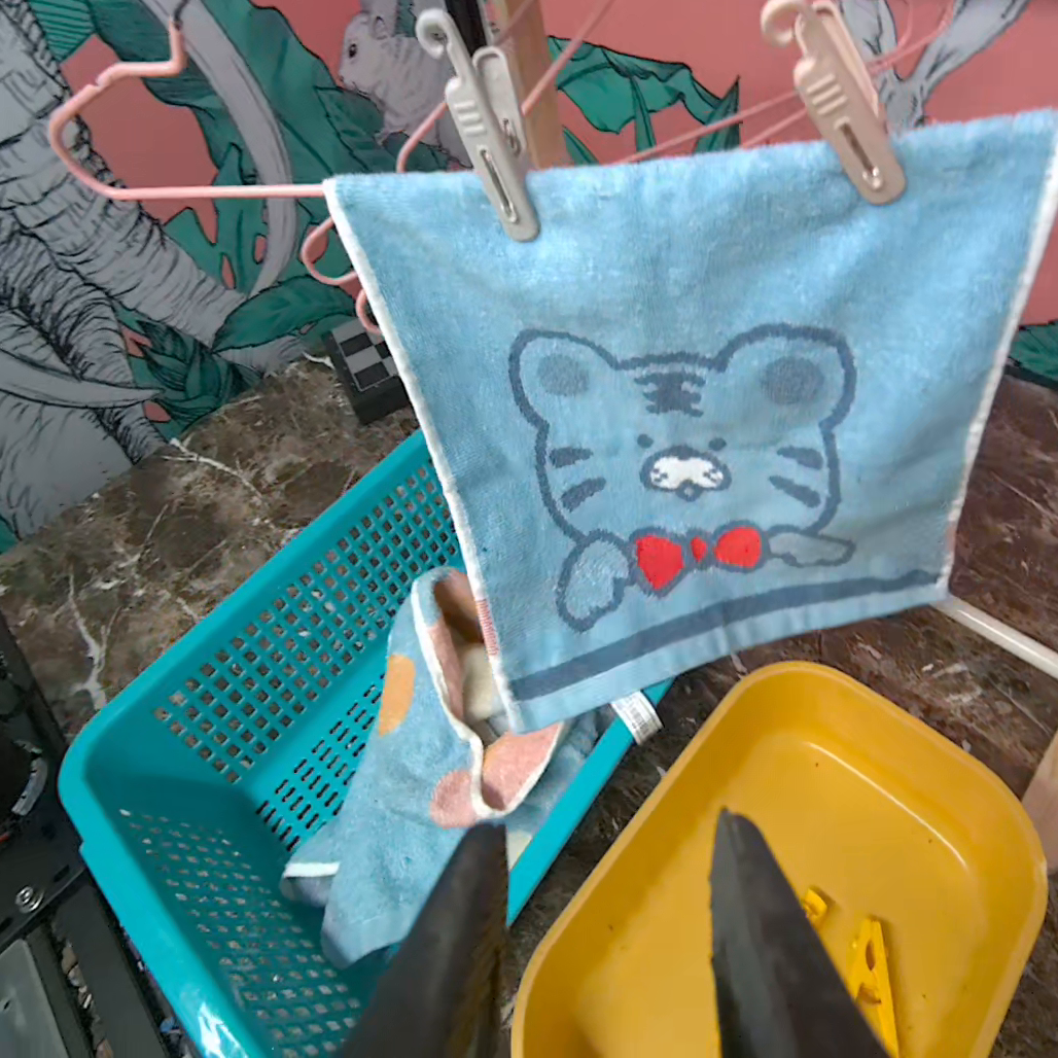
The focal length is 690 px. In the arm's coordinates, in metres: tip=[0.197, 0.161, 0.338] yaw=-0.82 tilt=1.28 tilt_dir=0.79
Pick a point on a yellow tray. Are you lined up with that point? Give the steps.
Yellow tray: pixel (885, 815)
Where the gripper would land if it went straight down: below the image
Error right in the image ≈ 0.119 m
Error up in the image ≈ 0.117 m
Image right, in the arm's axes = (cos(yaw), sin(yaw)) = (cos(-0.82), sin(-0.82)) = (0.682, -0.731)
Image up, in the arm's axes = (-sin(yaw), cos(yaw)) = (0.731, 0.682)
Move = error right × image right + error up × image up = 0.119 × (0.682, -0.731) + 0.117 × (0.731, 0.682) = (0.167, -0.007) m
Goal = tip + move = (0.197, 0.161) + (0.167, -0.007) = (0.364, 0.154) m
Length of the move = √(0.167² + (-0.007)²) = 0.167 m
Lined up (within 0.02 m)? 0.167 ≥ 0.02, so no
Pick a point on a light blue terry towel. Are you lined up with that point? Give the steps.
Light blue terry towel: pixel (700, 382)
Where the gripper would land if it went straight down: below the image
Error right in the image ≈ 0.030 m
Error up in the image ≈ 0.186 m
Image right, in the arm's axes = (cos(yaw), sin(yaw)) = (cos(-0.82), sin(-0.82)) = (0.682, -0.731)
Image up, in the arm's axes = (-sin(yaw), cos(yaw)) = (0.731, 0.682)
Move = error right × image right + error up × image up = 0.030 × (0.682, -0.731) + 0.186 × (0.731, 0.682) = (0.156, 0.105) m
Goal = tip + move = (0.197, 0.161) + (0.156, 0.105) = (0.353, 0.266) m
Length of the move = √(0.156² + 0.105²) = 0.188 m
Lined up (within 0.02 m)? 0.188 ≥ 0.02, so no
